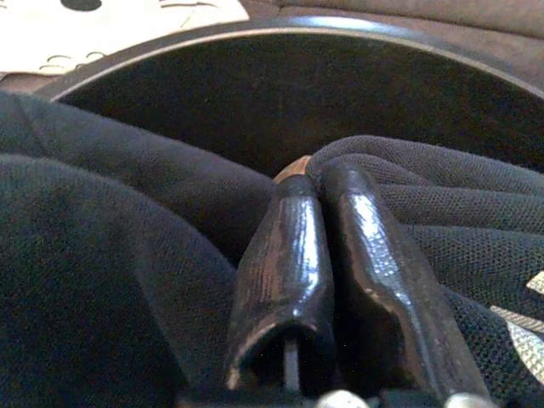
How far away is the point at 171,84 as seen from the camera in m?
0.168

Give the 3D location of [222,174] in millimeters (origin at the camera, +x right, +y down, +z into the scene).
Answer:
(-17, -9, 119)

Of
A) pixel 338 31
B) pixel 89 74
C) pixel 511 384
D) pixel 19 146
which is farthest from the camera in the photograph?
pixel 338 31

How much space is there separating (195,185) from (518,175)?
0.342 feet

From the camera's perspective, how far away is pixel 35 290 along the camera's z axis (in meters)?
0.075

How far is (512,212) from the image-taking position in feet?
0.306

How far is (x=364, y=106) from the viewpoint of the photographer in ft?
0.651

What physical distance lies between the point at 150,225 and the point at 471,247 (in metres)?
0.079

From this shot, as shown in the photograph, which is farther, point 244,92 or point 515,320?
point 244,92

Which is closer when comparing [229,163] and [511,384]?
[511,384]

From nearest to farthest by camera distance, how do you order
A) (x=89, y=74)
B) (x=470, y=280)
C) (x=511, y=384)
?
1. (x=511, y=384)
2. (x=470, y=280)
3. (x=89, y=74)

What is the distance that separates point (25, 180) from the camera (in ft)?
0.256

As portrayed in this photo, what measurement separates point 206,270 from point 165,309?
1.3cm

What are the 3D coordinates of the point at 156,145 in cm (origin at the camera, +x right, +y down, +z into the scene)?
(-4.0, -1.9, 11.9)

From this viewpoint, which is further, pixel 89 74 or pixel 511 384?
pixel 89 74

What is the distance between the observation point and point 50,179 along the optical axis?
80 mm

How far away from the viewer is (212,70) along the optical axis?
0.173 meters

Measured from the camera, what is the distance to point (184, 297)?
7.9 centimetres

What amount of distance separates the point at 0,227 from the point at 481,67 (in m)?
0.194

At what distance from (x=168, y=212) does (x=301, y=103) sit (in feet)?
0.444

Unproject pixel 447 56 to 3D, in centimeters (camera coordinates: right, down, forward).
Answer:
(8.4, -7.0, 16.4)

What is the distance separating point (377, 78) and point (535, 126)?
0.079 meters

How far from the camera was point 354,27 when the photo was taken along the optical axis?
0.540 ft
